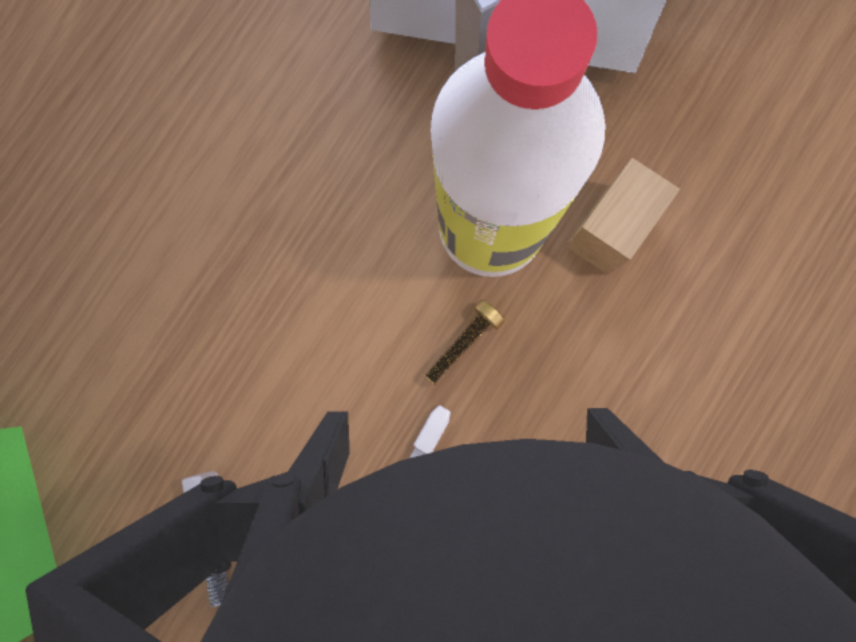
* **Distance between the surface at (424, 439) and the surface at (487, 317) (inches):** 3 inches
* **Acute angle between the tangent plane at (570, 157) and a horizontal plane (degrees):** 62 degrees
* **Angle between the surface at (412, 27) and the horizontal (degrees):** 67 degrees
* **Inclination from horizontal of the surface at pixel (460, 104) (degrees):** 62 degrees
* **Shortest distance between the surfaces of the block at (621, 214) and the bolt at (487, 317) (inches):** 2 inches
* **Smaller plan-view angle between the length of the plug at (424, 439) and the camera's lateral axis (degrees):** 61 degrees
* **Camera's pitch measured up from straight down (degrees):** 7 degrees
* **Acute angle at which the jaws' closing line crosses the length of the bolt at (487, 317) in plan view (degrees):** 47 degrees
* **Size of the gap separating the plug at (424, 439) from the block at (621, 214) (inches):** 5 inches
